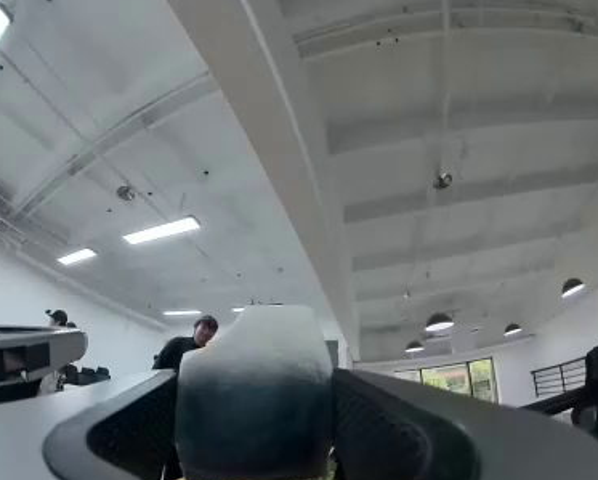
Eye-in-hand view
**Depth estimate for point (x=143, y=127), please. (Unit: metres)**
2.14 m

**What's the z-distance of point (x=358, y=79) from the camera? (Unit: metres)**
2.21 m

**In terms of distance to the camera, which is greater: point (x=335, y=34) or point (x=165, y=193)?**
Point (x=165, y=193)

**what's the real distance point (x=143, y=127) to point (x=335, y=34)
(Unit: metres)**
2.07 m

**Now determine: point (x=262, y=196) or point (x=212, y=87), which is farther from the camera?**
Point (x=262, y=196)

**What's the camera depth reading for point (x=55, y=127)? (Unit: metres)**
1.86 m

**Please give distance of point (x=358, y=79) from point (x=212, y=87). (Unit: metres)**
1.42 m

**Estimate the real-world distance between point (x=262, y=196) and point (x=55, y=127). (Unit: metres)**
2.95 m

